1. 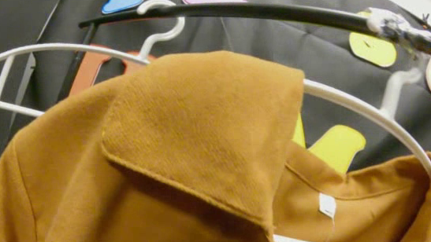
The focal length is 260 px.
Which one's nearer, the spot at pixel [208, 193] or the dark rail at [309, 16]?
It's the spot at pixel [208, 193].

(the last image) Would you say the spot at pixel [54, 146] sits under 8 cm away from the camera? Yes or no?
no

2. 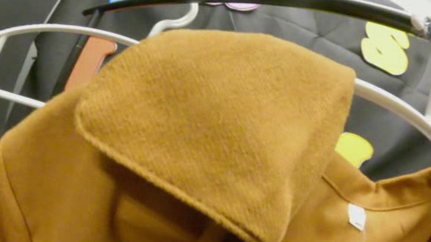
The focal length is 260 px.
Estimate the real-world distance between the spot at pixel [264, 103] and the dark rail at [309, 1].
Straight line: 12.6 cm.

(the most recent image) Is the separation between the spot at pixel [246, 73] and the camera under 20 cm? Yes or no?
yes

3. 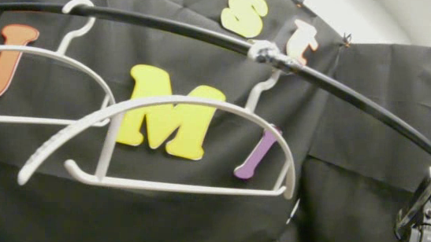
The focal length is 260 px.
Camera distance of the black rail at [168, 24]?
24.8 cm.

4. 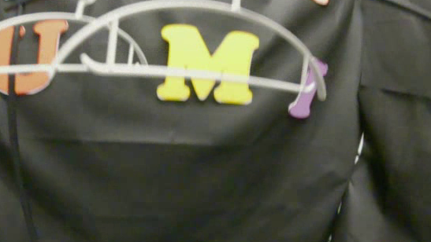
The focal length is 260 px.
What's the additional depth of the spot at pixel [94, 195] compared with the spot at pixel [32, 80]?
The spot at pixel [94, 195] sits 12.0 cm further back.

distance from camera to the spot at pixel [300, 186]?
Looks like 94.3 cm.

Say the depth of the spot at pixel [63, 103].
Roughly 65.5 cm.

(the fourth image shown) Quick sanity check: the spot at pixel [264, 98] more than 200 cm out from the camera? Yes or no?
no

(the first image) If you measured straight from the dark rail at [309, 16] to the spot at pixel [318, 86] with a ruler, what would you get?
They're about 8.3 cm apart.

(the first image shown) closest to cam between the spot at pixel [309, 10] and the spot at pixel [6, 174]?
Looks like the spot at pixel [6, 174].

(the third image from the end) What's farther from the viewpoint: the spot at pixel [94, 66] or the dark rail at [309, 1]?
It would be the spot at pixel [94, 66].

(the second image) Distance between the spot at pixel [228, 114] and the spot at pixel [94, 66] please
71.4 cm or so.

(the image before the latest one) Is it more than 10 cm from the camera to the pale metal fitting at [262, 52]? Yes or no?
yes

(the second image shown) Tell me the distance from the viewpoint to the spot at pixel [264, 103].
About 7.6 cm.

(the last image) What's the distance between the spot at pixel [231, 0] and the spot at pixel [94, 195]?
Just about 88.8 cm.

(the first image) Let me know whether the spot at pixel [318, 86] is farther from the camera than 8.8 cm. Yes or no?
yes

